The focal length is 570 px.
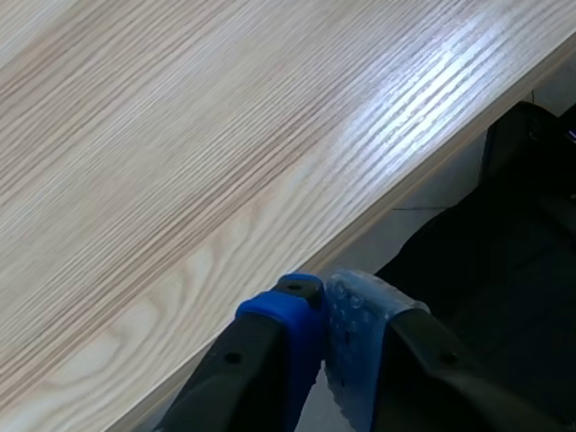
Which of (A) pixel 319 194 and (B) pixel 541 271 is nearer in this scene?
(A) pixel 319 194

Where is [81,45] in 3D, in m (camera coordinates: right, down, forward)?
(-0.105, -0.086, 0.297)

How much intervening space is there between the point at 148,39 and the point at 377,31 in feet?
0.367

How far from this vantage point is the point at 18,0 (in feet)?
1.074

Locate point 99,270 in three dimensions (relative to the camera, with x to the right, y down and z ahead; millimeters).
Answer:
(-80, 23, 240)

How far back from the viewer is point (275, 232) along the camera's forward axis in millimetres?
223

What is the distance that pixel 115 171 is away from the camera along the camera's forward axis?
0.259m

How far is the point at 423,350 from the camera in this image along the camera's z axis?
3.48 inches

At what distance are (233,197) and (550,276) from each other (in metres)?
0.274

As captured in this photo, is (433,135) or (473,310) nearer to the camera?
(433,135)

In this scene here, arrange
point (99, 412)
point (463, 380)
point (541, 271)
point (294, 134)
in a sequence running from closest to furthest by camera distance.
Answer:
point (463, 380) → point (99, 412) → point (294, 134) → point (541, 271)

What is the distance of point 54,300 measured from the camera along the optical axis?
0.241 metres

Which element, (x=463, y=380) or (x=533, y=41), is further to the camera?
(x=533, y=41)

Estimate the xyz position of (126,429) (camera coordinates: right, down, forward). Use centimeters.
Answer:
(-6.3, 8.4, 21.5)

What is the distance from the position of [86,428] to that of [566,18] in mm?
242

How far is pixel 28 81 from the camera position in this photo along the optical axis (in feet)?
0.981

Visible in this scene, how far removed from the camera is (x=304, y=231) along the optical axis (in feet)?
0.722

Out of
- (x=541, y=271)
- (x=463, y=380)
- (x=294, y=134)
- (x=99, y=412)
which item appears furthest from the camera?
(x=541, y=271)

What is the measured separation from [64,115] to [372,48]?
150mm

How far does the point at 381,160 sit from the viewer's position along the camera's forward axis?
0.222m

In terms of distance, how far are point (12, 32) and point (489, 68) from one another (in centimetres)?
25.0

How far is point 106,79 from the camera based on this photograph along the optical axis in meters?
0.283
